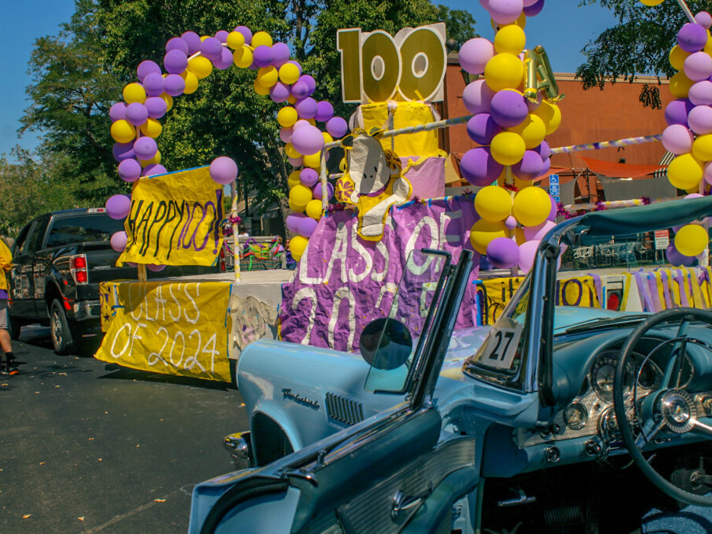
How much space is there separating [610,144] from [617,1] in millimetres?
9350

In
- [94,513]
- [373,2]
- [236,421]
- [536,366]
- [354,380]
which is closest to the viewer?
[536,366]

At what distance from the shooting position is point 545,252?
7.61 feet

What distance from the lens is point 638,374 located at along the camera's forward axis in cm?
248

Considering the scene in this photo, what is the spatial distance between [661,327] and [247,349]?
211cm

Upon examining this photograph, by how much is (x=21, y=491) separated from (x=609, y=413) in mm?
3853

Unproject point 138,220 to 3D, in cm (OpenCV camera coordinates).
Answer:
(-290, -62, 880)

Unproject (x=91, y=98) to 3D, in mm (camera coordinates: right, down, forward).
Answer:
(-13280, -8464, 33093)

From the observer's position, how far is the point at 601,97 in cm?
2711

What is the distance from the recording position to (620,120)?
27567mm

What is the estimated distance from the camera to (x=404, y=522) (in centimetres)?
188

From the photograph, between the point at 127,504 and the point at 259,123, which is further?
the point at 259,123

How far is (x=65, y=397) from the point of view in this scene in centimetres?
714

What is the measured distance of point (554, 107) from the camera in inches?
266

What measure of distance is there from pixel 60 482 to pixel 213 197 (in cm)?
404

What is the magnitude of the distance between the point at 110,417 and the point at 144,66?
5.35 metres

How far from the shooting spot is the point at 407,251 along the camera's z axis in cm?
654

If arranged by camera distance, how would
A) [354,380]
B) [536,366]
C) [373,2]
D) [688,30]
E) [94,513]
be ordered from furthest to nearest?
[373,2] > [688,30] > [94,513] > [354,380] > [536,366]

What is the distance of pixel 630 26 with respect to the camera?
13.6 metres

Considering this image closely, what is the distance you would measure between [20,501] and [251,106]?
21276mm

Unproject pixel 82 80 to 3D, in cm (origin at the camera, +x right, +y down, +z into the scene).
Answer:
(-1379, -942, 3329)

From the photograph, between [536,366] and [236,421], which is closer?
[536,366]

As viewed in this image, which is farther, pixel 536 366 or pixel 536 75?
pixel 536 75
